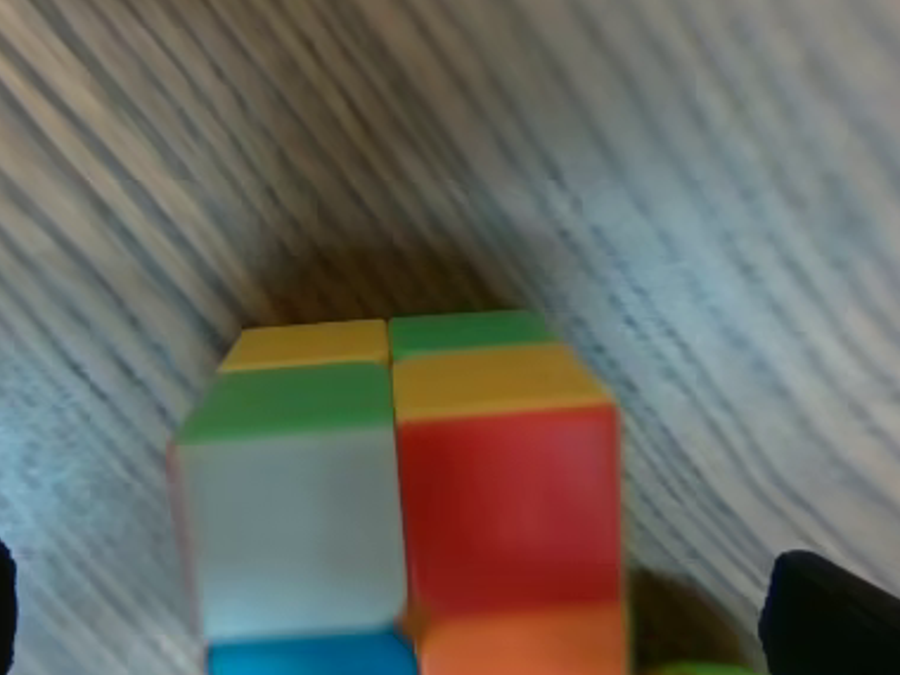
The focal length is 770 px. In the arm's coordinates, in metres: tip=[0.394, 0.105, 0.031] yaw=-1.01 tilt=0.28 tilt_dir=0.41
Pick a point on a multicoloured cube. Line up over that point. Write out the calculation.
Multicoloured cube: pixel (396, 448)
Where the gripper would land: (388, 578)
Gap right in the picture ≈ 0.001 m
Gap up in the picture ≈ 0.020 m
Picture right, in the arm's axes = (cos(yaw), sin(yaw)) = (cos(-1.01), sin(-1.01)) = (0.532, -0.847)
Picture up, in the arm's axes = (-sin(yaw), cos(yaw)) = (0.847, 0.532)
Move = gap right × picture right + gap up × picture up = 0.001 × (0.532, -0.847) + 0.020 × (0.847, 0.532) = (0.017, 0.010) m
New position = tip + move = (0.394, 0.105) + (0.017, 0.010) = (0.411, 0.115) m
Distance to move = √(0.017² + 0.010²) = 0.01972 m
Lined up before the move (within 0.02 m)? 0.01972 < 0.02, so yes
